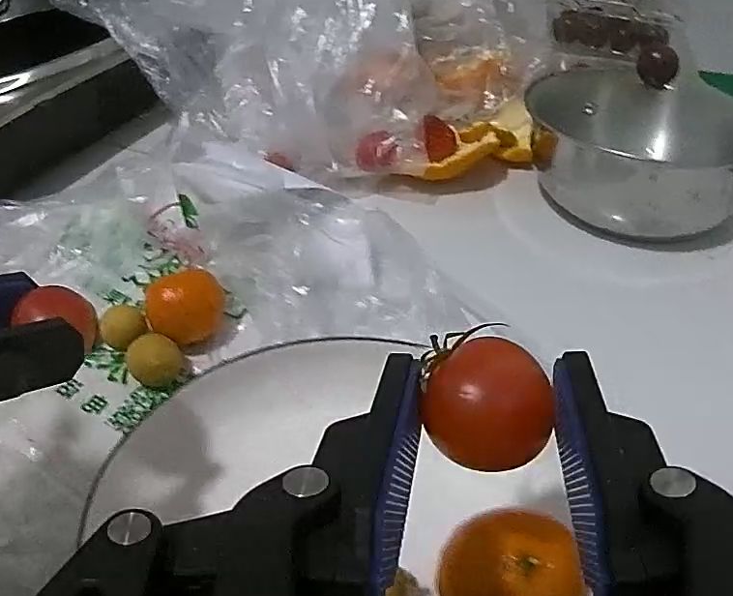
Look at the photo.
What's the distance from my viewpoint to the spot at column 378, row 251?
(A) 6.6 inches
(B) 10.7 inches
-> B
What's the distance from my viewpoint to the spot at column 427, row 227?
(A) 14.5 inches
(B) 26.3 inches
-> A
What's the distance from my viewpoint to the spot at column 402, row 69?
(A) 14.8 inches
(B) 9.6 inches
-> A
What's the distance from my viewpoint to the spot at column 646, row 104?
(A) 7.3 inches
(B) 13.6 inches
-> B
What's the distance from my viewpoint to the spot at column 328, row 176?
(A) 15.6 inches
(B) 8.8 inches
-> A
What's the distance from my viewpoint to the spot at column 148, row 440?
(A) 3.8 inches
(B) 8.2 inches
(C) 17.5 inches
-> B
